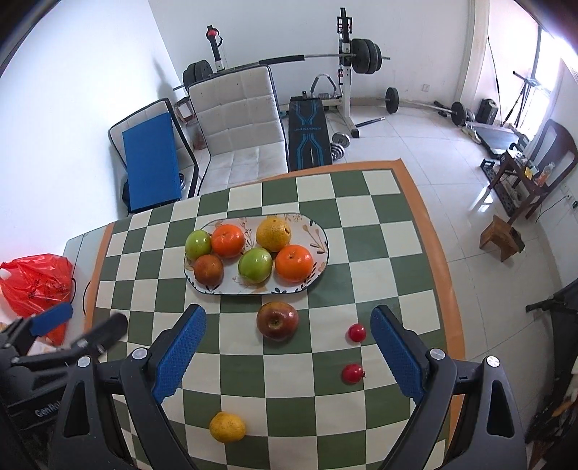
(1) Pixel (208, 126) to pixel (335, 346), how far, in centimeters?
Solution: 108.3
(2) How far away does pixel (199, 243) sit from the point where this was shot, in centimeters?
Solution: 39.2
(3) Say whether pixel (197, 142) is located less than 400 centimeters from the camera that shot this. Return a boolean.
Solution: True
